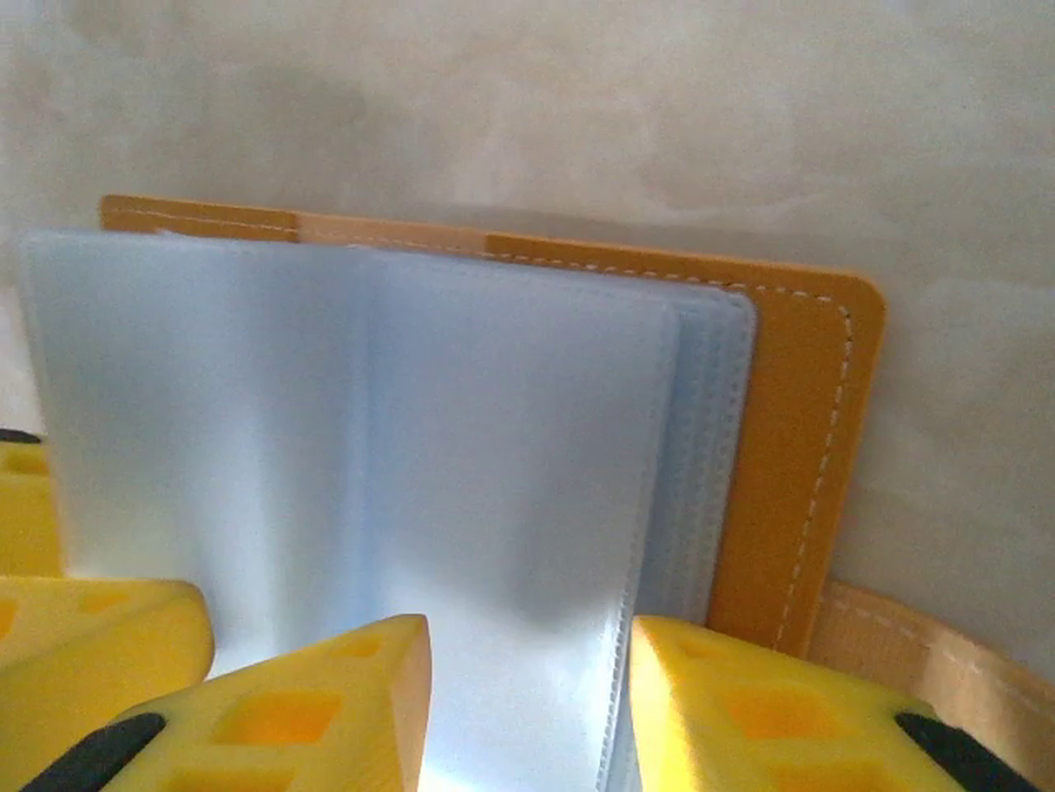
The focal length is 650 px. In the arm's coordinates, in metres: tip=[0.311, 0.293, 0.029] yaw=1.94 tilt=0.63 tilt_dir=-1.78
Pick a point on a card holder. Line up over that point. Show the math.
Card holder: at (342, 438)
Spot straight below the gripper: (559, 625)
Gap right in the picture: about -0.041 m
Gap up in the picture: about 0.027 m
Picture right, in the arm's axes = (cos(yaw), sin(yaw)) = (cos(1.94), sin(1.94)) = (-0.361, 0.933)
Picture up, in the arm's axes = (-sin(yaw), cos(yaw)) = (-0.933, -0.361)
Move = gap right * picture right + gap up * picture up = -0.041 * (-0.361, 0.933) + 0.027 * (-0.933, -0.361) = (-0.010, -0.048) m
Goal = tip + move = (0.311, 0.293) + (-0.010, -0.048) = (0.301, 0.245) m
Length of the move = sqrt((-0.010)^2 + (-0.048)^2) = 0.049 m
Lined up already (within 0.02 m)? 0.049 >= 0.02, so no
